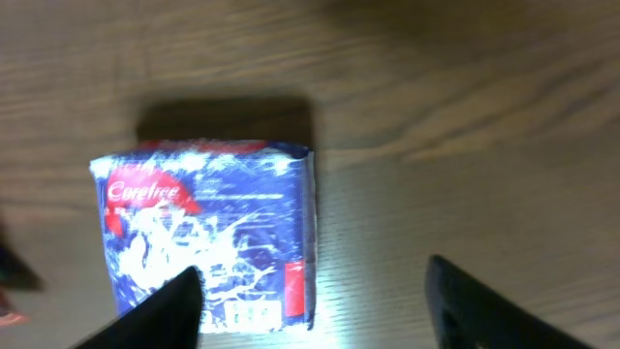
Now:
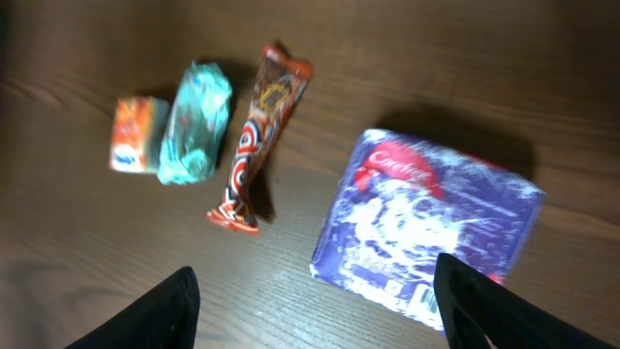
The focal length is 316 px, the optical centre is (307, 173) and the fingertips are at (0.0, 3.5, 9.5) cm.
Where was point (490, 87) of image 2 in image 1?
[186, 51]
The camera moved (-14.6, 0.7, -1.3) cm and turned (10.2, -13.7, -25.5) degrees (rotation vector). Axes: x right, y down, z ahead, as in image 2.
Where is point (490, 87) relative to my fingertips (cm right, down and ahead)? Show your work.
Same point in image 1: (186, 51)
Lens distortion: small
Without the rotation = (186, 51) rotated by (-10.2, 13.7, 25.5) degrees = (314, 94)
Parallax in x = 314 - 490 = -176 px
Pixels from centre = 314 - 307 = 7 px
Depth = (focal length * move right - pixels from centre * move ahead) / parallax = (316 * (-14.6) - 7 * (-1.3)) / (-176) = (-4613.6 - (-9.1)) / (-176) = -4604.5 / (-176) = 26.2 cm
Right of the camera ~ 15.5 cm
Down from the camera ~ -7.1 cm
From the fingertips = (right, down, depth) - fingertips = (15.5, -7.1, 26.2) - (0.0, 3.5, 9.5) = (15.5, -10.6, 16.7) cm
Would the fingertips close on that exact spot? no
